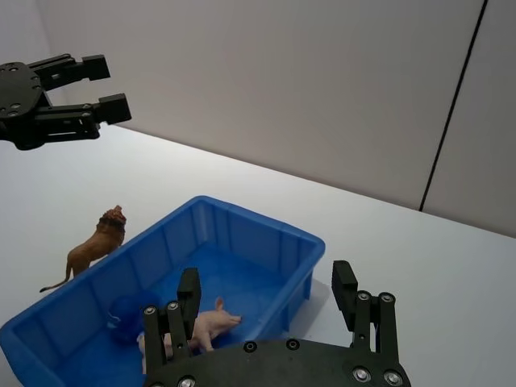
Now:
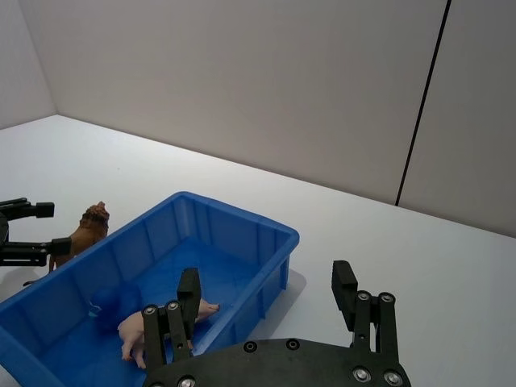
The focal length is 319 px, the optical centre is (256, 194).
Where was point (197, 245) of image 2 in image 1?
[215, 251]
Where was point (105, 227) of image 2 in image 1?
[122, 232]
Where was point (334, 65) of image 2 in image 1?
[358, 65]
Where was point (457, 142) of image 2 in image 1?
[490, 146]
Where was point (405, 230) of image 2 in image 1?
[432, 238]
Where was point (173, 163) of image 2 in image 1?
[188, 164]
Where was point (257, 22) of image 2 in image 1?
[278, 20]
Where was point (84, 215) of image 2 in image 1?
[101, 220]
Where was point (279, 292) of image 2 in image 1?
[302, 302]
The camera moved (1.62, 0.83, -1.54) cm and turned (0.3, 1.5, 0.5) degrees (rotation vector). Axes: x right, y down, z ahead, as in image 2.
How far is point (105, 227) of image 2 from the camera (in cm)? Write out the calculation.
In image 1: (122, 232)
Lens distortion: small
With the camera's turn undone = (122, 232) rotated by (-0.3, -1.5, -0.5) degrees = (112, 235)
Parallax in y = 235 − 227 = 8 px, too small to triangulate
Depth ≈ 40.3 cm
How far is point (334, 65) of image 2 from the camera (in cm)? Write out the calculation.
In image 1: (358, 65)
Lens distortion: small
With the camera's turn undone = (358, 65) rotated by (-0.3, -1.5, -0.5) degrees = (348, 67)
Parallax in x = 348 − 334 = 14 px
Pixels from centre = 348 − 256 = 92 px
Depth = (focal length × move right − pixels from centre × move ahead) / parallax = (319 × 1.62 − 92 × (-1.54)) / 14 = (516.78 − (-141.68)) / 14 = 658.46 / 14 = 47.0 cm
